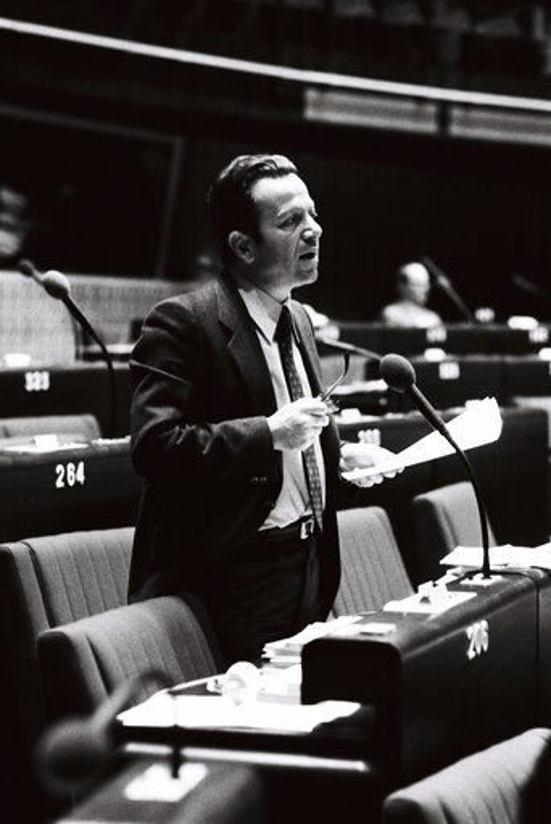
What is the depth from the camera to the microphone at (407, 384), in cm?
470.7
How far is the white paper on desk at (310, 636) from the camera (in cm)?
448.8
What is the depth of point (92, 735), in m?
2.436
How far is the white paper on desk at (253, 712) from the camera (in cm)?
389.5
